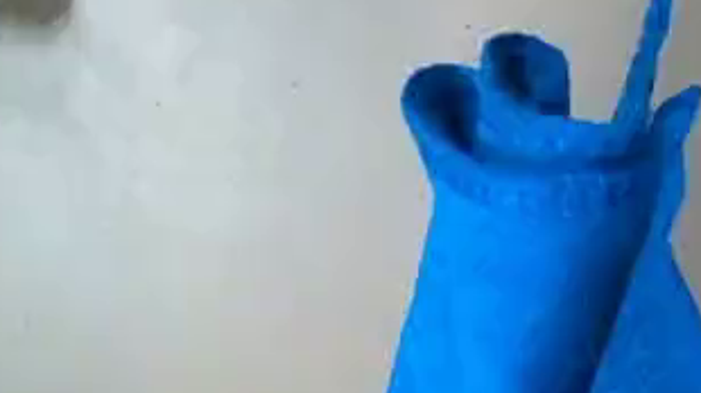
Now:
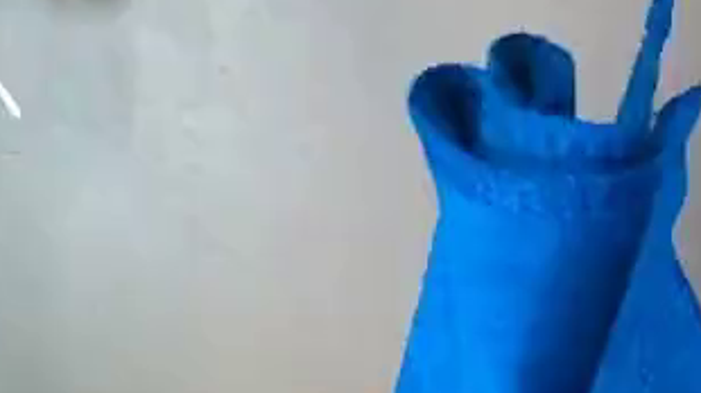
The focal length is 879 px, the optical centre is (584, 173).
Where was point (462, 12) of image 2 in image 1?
[370, 56]
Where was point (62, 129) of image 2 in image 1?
[4, 150]
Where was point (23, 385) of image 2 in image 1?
out of view
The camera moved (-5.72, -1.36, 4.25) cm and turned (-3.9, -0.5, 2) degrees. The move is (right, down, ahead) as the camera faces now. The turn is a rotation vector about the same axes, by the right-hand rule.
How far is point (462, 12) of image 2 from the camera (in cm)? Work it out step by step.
Match in image 1: (370, 56)
Lens distortion: small
With the camera's turn undone = (370, 56) rotated by (3.9, 0.5, -2) degrees = (371, 2)
Disparity in x = 371 - 462 = -91 px
Pixels from centre = 371 - 584 = -213 px
Depth = (focal length × move right - pixels from centre × move ahead) / disparity = (879 × (-5.72) - (-213) × 4.25) / (-91) = (-5027.88 - (-905.25)) / (-91) = -4122.63 / (-91) = 45.3 cm
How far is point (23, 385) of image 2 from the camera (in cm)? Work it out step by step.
Match in image 1: out of view, so can't triangulate
Depth ≈ 56.3 cm
